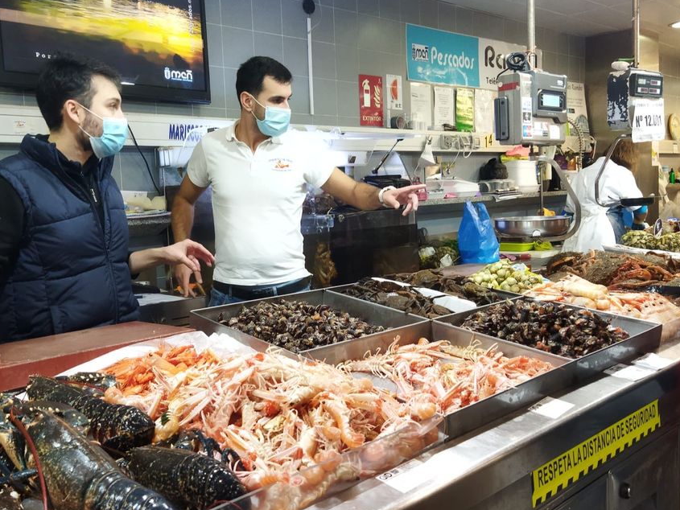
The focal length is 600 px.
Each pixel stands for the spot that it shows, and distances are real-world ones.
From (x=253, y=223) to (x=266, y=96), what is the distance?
0.66 metres

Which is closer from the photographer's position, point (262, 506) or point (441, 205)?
point (262, 506)

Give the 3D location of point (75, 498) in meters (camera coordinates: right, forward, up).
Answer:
(-0.46, 1.02, -0.42)

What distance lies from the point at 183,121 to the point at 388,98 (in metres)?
2.51

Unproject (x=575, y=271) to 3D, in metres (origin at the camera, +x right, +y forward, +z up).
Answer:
(1.29, 3.35, -0.09)

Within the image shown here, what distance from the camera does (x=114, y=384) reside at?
1.62 meters

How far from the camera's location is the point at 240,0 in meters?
5.14

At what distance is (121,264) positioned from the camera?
2.38 meters

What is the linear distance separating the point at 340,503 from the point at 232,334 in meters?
0.99

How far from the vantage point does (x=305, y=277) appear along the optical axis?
10.5 feet

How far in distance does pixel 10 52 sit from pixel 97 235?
7.72ft

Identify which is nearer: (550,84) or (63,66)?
(63,66)

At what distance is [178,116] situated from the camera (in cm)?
471

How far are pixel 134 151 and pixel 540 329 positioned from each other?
11.6ft

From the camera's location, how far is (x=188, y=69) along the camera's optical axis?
15.5 ft

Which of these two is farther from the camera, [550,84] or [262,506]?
[550,84]

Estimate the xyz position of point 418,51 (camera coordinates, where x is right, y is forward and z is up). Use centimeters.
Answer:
(85, 664, 223)

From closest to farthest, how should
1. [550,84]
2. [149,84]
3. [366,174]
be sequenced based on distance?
[550,84] → [149,84] → [366,174]

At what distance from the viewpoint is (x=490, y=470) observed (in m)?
1.33

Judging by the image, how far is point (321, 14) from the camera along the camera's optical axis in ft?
18.9

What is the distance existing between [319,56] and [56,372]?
4657 mm

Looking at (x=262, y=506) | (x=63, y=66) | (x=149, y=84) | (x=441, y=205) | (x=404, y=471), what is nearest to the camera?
(x=262, y=506)

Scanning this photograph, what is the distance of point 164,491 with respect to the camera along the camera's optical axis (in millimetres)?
1084
